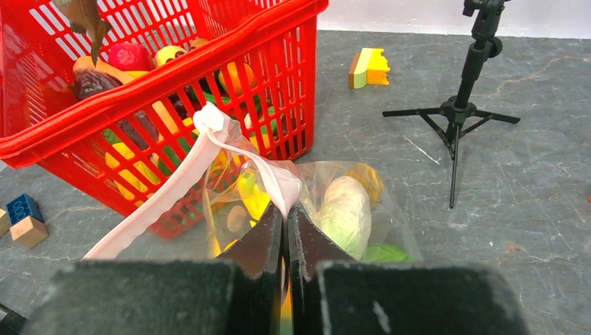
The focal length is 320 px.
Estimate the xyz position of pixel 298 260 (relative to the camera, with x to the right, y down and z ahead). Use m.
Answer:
(0.001, 0.023, 0.078)

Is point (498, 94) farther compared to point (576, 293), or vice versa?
point (498, 94)

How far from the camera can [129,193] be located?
0.324 m

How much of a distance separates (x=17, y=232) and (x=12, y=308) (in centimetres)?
10.5

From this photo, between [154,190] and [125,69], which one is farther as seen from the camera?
[125,69]

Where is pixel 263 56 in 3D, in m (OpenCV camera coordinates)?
(-0.034, -0.119, 0.338)

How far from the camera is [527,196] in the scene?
38.7 cm

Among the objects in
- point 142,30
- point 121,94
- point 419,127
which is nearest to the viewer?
point 121,94

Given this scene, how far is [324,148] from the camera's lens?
1.595ft

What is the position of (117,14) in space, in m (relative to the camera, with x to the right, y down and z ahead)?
(-0.328, -0.283, 0.569)

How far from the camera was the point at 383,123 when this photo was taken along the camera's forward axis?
50.1cm

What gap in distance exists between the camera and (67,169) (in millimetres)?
257

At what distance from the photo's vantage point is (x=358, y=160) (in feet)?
1.516

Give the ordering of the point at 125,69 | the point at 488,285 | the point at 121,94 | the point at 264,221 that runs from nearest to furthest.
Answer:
the point at 488,285, the point at 264,221, the point at 121,94, the point at 125,69

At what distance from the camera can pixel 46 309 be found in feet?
0.100

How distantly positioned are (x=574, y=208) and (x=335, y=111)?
1.105 ft

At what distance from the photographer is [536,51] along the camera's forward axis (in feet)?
1.805

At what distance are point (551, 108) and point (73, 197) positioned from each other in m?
0.758

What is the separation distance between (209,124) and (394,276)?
141 millimetres

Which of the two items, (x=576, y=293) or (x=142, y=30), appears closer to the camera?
(x=576, y=293)

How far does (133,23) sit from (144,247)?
0.442 metres

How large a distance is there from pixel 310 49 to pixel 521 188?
1.022 ft

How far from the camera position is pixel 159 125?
27.6cm
